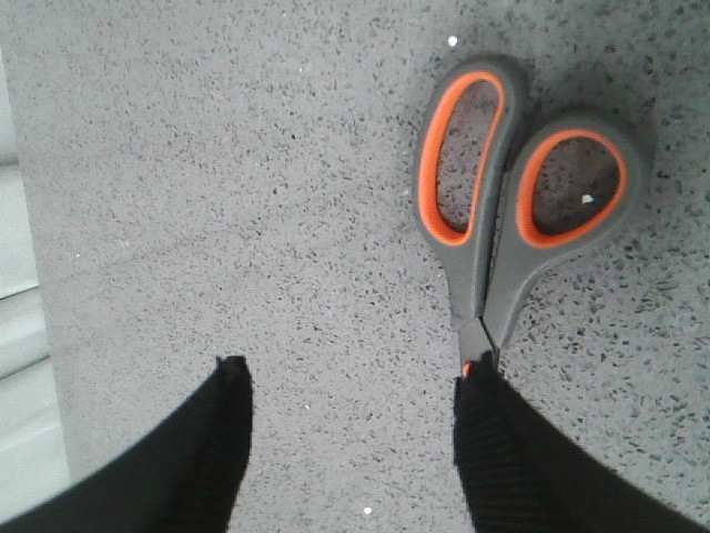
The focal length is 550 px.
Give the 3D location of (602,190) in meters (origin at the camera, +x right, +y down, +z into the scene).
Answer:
(0.081, -0.018, 0.181)

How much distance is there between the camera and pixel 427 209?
0.213 metres

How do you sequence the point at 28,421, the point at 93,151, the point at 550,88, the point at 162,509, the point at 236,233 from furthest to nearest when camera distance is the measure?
the point at 28,421 > the point at 93,151 > the point at 236,233 > the point at 550,88 > the point at 162,509

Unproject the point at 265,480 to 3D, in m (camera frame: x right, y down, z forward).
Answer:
(-0.057, 0.149, 0.349)

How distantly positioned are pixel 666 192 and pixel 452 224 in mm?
75

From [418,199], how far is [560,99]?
0.200ft

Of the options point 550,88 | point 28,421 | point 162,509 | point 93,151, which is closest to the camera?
point 162,509

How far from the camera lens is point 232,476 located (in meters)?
0.098

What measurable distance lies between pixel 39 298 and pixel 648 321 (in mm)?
486

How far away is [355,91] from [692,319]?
148 mm

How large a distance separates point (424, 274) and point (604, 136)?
9.4 centimetres

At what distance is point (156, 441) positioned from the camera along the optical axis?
8.0 centimetres

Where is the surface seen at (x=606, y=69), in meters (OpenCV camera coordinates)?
(0.077, -0.054, 0.171)

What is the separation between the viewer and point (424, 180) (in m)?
0.209

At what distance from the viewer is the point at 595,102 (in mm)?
175

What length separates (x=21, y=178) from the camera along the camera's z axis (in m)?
0.445

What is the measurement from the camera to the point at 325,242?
262mm

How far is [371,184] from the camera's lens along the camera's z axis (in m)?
0.237

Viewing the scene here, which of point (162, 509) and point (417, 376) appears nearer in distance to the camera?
point (162, 509)

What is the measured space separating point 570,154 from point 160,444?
0.513 ft

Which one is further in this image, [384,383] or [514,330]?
[384,383]

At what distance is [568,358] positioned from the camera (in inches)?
8.03
